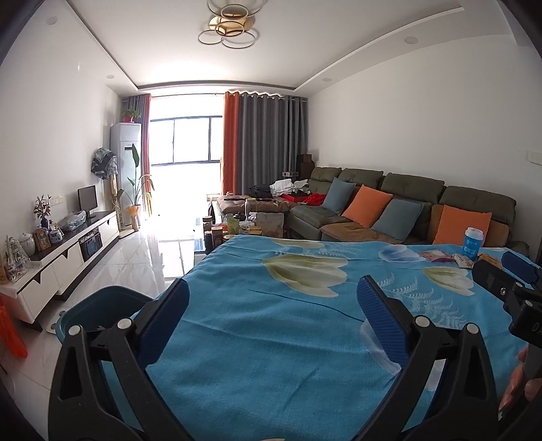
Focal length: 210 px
closest between the surface at column 243, row 166 and the surface at column 404, row 269: the surface at column 404, row 269
closest between the surface at column 138, row 244 and the surface at column 142, row 171: the surface at column 138, row 244
closest between the surface at column 112, row 191 and the surface at column 440, row 193: the surface at column 440, row 193
the surface at column 236, row 113 distance to camera: 10.5 feet
the surface at column 243, row 166 / the surface at column 138, row 244 distance: 6.9 feet
